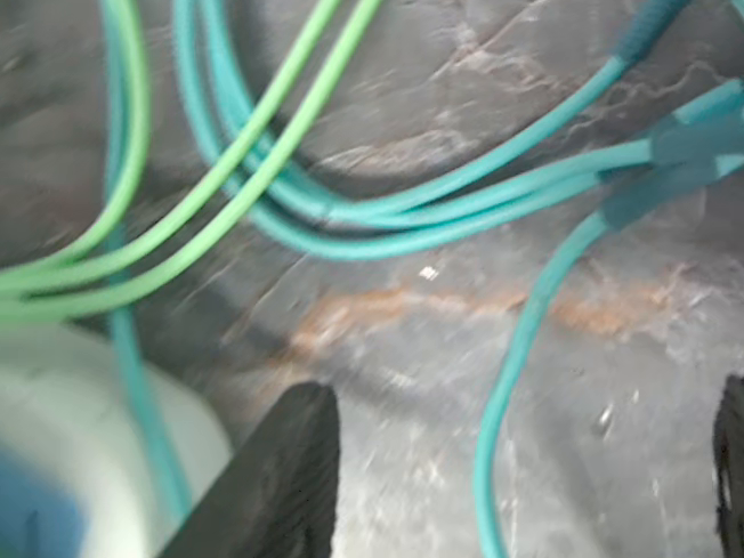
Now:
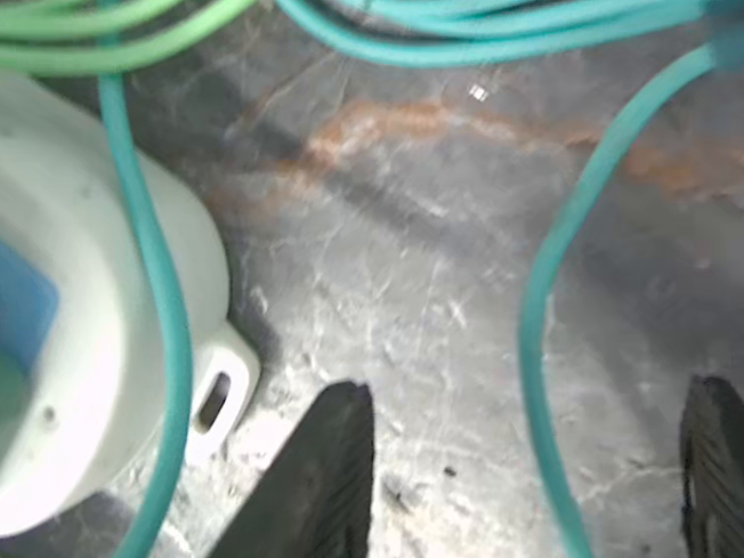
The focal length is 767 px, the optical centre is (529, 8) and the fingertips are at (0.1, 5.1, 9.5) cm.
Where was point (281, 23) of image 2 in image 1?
[259, 237]
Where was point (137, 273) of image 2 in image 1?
[149, 479]
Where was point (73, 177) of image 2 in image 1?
[94, 404]
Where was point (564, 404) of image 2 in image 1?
[535, 545]
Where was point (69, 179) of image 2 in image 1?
[90, 407]
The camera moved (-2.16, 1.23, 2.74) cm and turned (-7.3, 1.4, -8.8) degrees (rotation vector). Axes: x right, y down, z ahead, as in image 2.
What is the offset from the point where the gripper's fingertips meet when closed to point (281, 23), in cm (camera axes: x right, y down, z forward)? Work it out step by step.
Same point in image 1: (259, 237)
Lens distortion: small, but non-square pixels can throw off triangulation
Estimated depth ~ 14.1 cm
Right of the camera = (x - centre x) * depth / focal length = (281 - 529) * 14.1 / 767 = -4.6 cm
Down from the camera = (y - centre y) * depth / focal length = (23 - 8) * 14.1 / 767 = 0.3 cm
From the fingertips = (right, down, depth) - fingertips = (-4.6, 0.3, 14.1) - (0.1, 5.1, 9.5) = (-4.7, -4.8, 4.6) cm
If I closed now, would that point be between the fingertips? no
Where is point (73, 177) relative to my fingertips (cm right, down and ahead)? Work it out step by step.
Same point in image 1: (94, 404)
Lens distortion: small, but non-square pixels can throw off triangulation
Estimated depth ~ 12.2 cm
Right of the camera ~ -7.3 cm
Down from the camera ~ 2.5 cm
From the fingertips = (right, down, depth) - fingertips = (-7.3, 2.5, 12.2) - (0.1, 5.1, 9.5) = (-7.4, -2.6, 2.7) cm
If I closed now, would that point be between the fingertips? no
